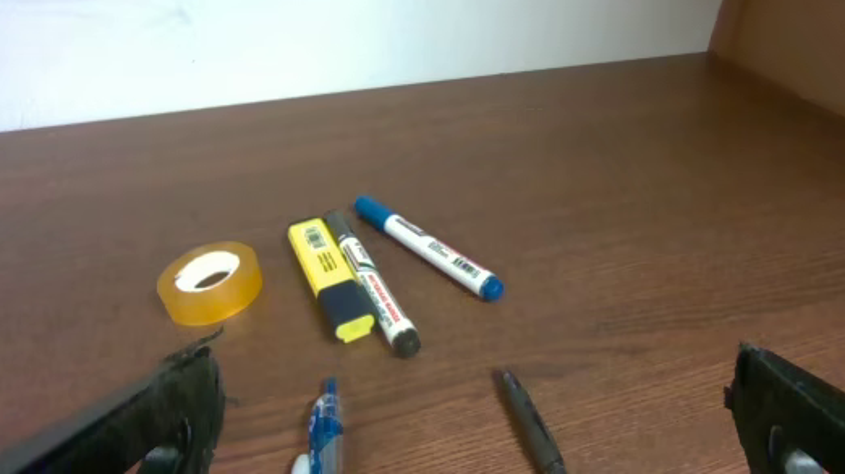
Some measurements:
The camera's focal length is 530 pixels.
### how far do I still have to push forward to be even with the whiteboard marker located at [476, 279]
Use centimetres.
19.8 cm

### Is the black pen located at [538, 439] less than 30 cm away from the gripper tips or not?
yep

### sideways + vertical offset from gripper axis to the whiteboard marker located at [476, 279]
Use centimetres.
0.4 cm left, 11.9 cm down

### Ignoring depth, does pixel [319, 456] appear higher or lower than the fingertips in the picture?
lower

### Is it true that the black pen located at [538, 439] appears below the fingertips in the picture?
yep

